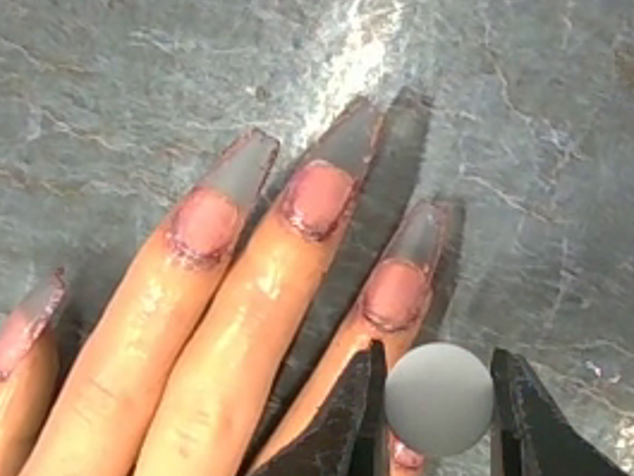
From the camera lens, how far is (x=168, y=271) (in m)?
0.16

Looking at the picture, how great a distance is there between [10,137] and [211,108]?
0.05 meters

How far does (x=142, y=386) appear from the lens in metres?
0.17

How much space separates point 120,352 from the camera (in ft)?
0.55

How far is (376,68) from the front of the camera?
0.17 meters

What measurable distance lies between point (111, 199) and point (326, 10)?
2.37 inches

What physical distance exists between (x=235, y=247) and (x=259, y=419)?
0.03 m

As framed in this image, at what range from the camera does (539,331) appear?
6.58 inches

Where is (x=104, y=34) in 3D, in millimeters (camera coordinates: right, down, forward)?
(-40, -39, 187)

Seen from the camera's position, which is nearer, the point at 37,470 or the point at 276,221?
the point at 276,221

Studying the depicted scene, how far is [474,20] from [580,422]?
0.07 metres

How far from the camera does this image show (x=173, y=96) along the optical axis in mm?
184

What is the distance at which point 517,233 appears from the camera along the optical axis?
16.4cm

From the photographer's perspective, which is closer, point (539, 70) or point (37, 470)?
point (539, 70)

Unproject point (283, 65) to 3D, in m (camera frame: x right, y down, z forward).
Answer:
(-0.006, -0.031, 0.174)

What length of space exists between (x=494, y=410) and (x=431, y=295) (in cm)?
3.8

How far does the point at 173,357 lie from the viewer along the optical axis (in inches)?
6.63

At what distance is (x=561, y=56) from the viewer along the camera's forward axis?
0.15 m

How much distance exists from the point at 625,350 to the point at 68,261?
0.377 ft

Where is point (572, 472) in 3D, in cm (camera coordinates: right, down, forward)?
(2.6, 2.4, 9.3)
